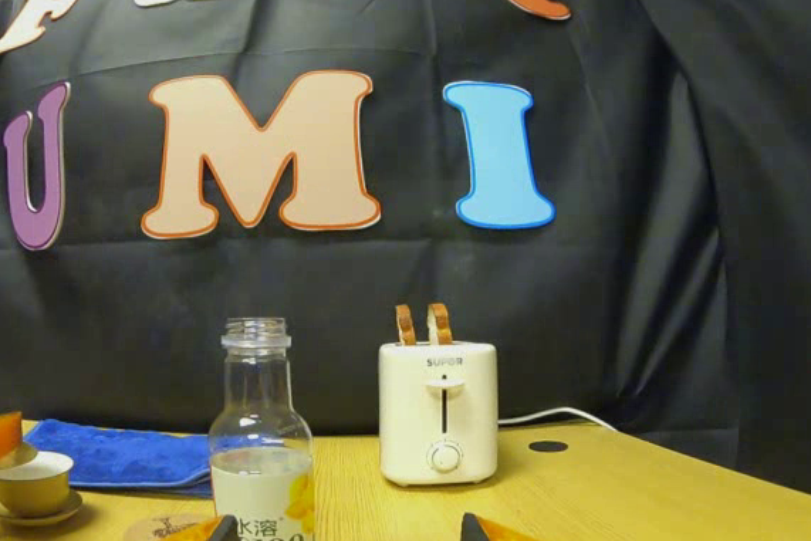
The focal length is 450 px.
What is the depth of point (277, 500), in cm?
25.1
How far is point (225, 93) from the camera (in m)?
0.70
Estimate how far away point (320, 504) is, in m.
0.46
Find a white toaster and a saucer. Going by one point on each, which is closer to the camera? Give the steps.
White toaster: pixel (438, 378), depth ≈ 47.7 cm
Saucer: pixel (71, 506), depth ≈ 33.9 cm
Compare the depths: 33.9 < 47.7
Closer: saucer
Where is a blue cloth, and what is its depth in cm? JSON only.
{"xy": [128, 460], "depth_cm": 47.5}
